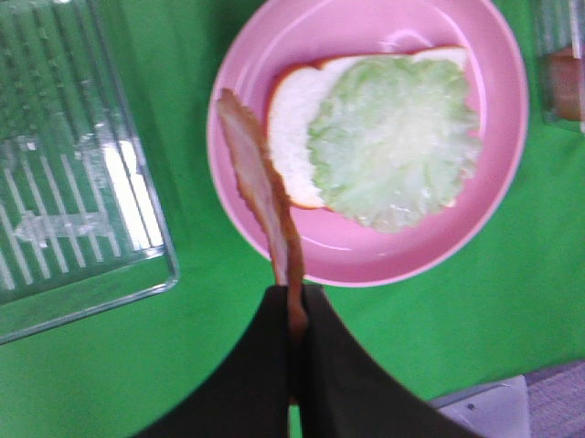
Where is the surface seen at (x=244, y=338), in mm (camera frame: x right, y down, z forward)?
(-9, 28, 90)

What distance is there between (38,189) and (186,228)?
0.303 feet

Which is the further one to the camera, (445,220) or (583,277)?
(583,277)

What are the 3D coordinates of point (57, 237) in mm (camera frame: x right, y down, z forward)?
(-149, 25, 290)

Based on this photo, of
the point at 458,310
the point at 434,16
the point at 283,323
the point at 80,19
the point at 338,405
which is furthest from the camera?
the point at 458,310

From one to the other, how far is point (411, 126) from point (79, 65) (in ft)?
0.685

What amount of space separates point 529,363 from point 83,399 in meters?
0.356

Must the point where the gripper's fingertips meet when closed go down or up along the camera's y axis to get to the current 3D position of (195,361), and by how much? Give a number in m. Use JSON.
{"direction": "down", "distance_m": 0.086}

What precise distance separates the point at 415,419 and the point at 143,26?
27.4 cm

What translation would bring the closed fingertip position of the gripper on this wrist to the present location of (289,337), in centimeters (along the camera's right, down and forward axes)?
(0.0, -0.3, -2.6)

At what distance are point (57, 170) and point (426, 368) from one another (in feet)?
1.020

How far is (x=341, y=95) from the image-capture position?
281 mm

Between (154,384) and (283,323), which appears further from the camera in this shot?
(154,384)

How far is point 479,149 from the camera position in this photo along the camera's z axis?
31.1cm

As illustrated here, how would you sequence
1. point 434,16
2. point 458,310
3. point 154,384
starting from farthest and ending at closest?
point 458,310 → point 154,384 → point 434,16

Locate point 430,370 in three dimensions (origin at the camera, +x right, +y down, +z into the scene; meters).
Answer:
(0.114, 0.140, 0.370)

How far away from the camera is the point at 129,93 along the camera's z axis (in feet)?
0.923

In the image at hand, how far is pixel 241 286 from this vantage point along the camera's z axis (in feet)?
1.058

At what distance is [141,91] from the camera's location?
0.283m

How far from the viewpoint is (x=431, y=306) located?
0.357 m

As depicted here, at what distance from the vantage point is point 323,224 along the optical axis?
319 mm

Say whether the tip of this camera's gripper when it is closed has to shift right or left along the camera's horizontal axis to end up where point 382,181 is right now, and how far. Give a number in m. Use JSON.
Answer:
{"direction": "right", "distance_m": 0.061}

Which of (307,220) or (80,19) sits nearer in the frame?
(80,19)

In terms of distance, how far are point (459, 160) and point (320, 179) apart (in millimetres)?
97

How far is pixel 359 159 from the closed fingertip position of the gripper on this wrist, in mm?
185

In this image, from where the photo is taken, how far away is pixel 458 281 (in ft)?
1.169

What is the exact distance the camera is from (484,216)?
12.28 inches
